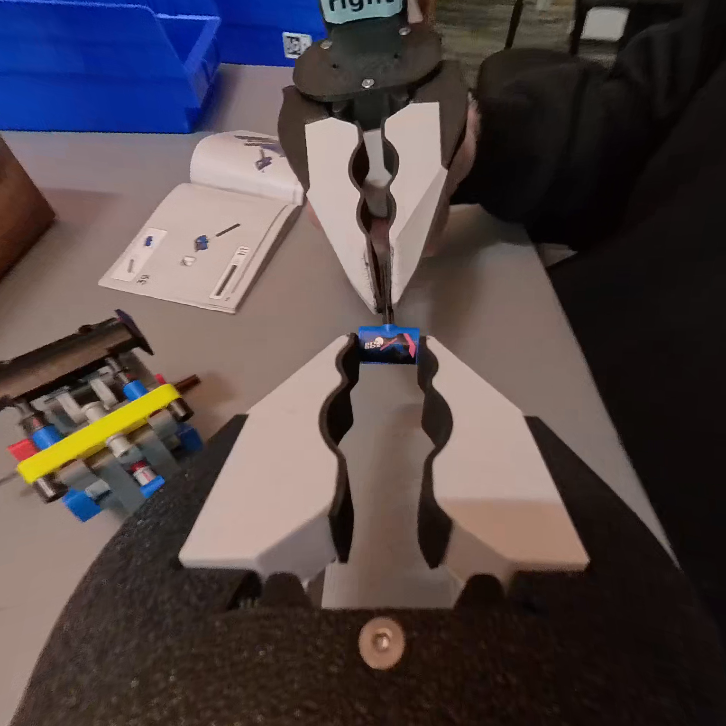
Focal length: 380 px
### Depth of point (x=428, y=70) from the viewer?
7.2 inches

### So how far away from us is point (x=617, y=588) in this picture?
2.2 inches

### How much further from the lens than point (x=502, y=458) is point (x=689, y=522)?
3.5 inches

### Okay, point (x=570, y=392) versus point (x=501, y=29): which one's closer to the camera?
Point (x=570, y=392)

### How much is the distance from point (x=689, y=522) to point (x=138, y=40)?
21.2 inches

